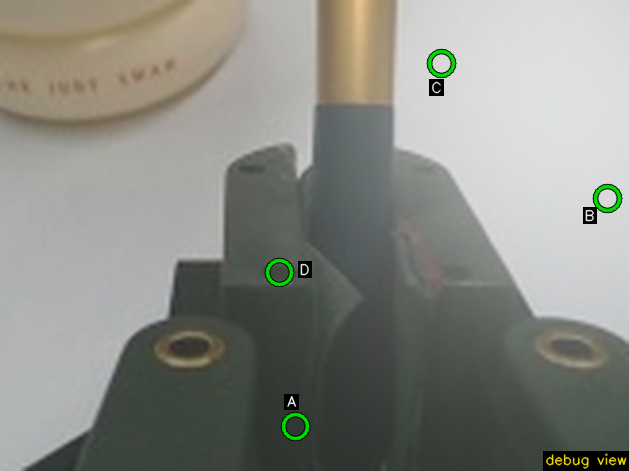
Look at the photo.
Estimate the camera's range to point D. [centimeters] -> Roughly 7.9 centimeters from the viewpoint.
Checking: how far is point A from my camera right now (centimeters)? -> The depth is 7.8 centimeters.
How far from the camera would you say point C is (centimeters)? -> It's roughly 26.8 centimeters from the lens.
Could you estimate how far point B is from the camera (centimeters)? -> Around 23.3 centimeters.
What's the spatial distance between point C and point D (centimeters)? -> Just about 20.2 centimeters.
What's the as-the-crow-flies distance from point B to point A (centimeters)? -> Roughly 17.8 centimeters in a straight line.
